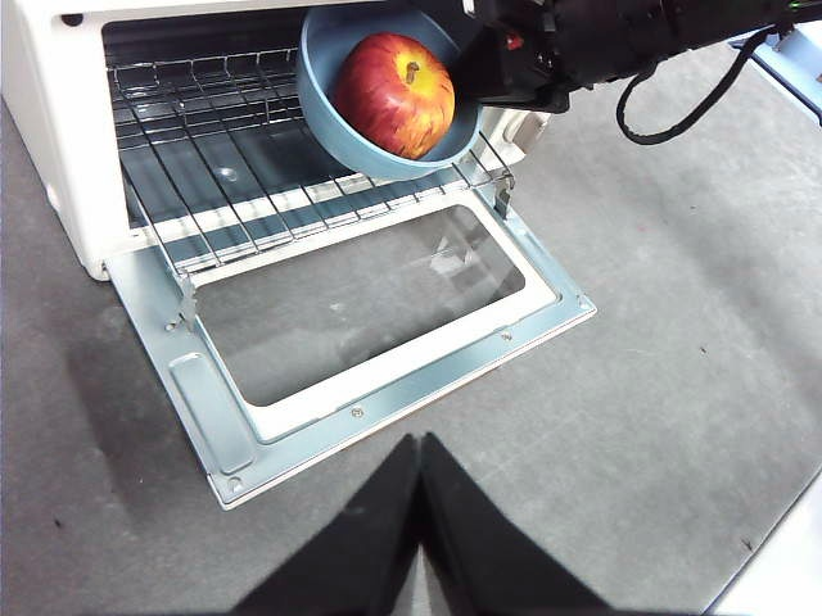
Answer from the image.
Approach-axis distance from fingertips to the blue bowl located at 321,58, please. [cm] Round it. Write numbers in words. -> Twenty-eight centimetres
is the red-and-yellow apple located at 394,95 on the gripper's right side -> No
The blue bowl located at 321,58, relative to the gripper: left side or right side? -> Left
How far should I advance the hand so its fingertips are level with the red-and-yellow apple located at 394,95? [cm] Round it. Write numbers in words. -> Twenty-six centimetres
